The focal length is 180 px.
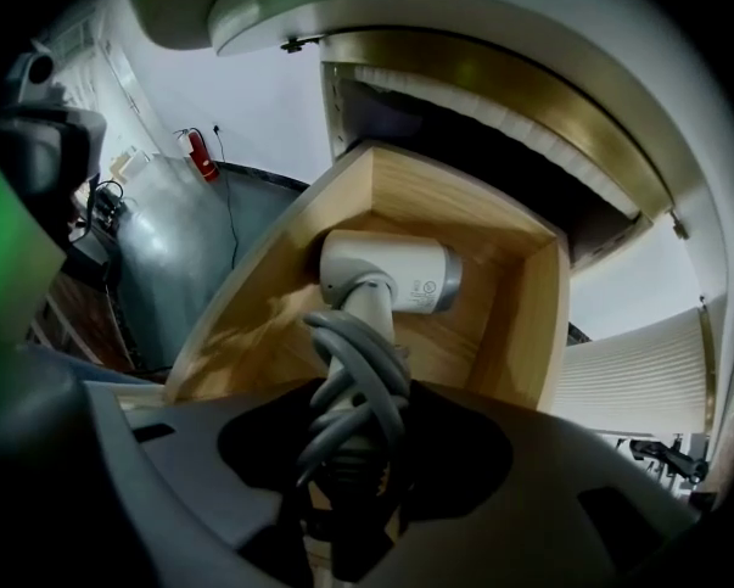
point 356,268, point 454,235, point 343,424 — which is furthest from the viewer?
point 454,235

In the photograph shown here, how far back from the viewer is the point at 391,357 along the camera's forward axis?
8.6cm

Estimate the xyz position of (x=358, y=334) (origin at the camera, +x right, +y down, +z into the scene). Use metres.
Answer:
(-0.004, 0.019, 0.087)

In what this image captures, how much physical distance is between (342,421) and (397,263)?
0.104 meters

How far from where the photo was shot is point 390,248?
0.437 ft

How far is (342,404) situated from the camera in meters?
0.077

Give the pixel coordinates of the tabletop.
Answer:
[492, 32]

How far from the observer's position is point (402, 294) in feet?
0.445

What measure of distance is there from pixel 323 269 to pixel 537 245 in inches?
8.50

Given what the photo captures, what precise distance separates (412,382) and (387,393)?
0.018 meters

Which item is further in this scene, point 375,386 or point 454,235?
point 454,235

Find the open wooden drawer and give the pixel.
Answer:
(528, 304)

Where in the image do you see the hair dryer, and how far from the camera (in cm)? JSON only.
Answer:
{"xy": [387, 276], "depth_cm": 13.0}

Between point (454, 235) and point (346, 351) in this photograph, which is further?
point (454, 235)

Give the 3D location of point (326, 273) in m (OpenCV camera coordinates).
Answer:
(-0.029, -0.015, 0.132)

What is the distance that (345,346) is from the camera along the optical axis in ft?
0.273

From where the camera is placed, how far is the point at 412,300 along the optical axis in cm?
13.8

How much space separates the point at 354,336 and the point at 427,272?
78 millimetres

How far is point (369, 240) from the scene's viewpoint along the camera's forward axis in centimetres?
13.5

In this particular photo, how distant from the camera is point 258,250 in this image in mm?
124
